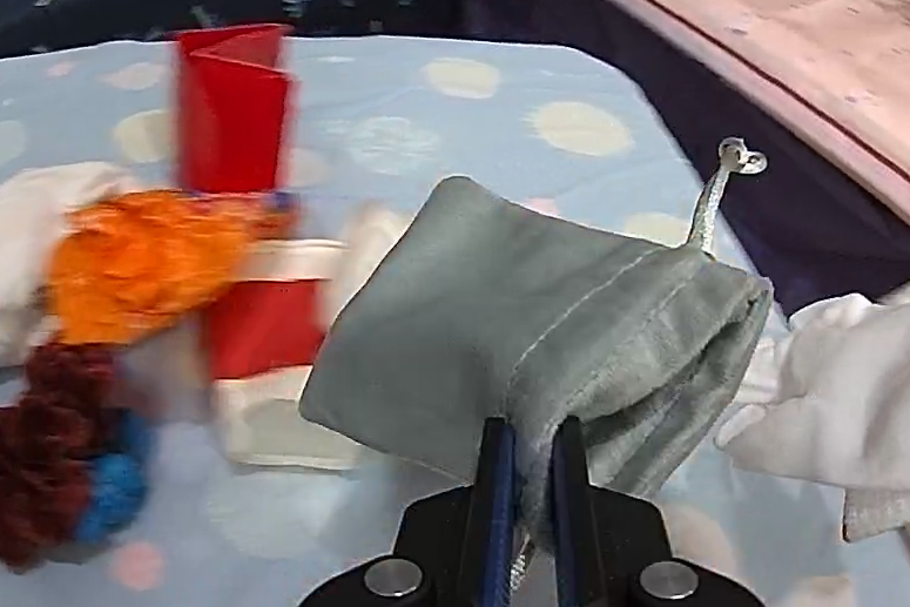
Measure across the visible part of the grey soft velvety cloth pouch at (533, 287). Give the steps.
Real size ≈ 7.5 cm
Edge pixels: (411, 223), (735, 393)
Size in pixels = √((735 - 411)² + (393 - 223)²) = 366 px
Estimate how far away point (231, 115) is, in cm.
27.9
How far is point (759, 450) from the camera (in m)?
0.161
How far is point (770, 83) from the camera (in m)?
0.503
